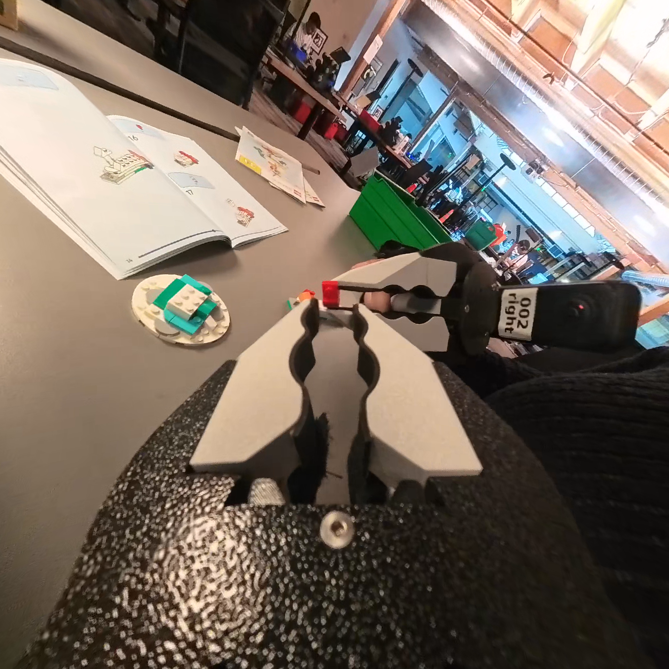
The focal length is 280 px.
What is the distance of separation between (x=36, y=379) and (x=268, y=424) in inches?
5.37

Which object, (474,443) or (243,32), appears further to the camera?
(243,32)

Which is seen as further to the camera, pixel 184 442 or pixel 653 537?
pixel 653 537

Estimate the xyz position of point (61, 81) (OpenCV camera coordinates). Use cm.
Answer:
(-21.5, -19.9, 22.1)

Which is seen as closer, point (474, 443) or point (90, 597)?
point (90, 597)

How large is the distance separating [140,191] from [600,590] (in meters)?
0.30

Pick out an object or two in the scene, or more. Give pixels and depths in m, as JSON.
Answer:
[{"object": "small red brick", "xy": [330, 298], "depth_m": 0.145}, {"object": "desk", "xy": [72, 362], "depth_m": 0.145}]

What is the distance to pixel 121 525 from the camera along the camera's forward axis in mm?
53

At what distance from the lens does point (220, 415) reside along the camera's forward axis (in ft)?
0.25

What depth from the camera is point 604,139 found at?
4.09 metres

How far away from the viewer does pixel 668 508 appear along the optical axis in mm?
128

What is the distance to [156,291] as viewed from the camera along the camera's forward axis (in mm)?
193

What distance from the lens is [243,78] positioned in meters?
1.81

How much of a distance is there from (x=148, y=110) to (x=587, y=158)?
6.56m

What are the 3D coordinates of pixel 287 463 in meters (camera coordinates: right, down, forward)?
(-0.012, 0.032, 0.070)

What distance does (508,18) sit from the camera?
4310 millimetres

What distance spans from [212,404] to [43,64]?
43.1 cm

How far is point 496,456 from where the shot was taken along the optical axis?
6.6cm
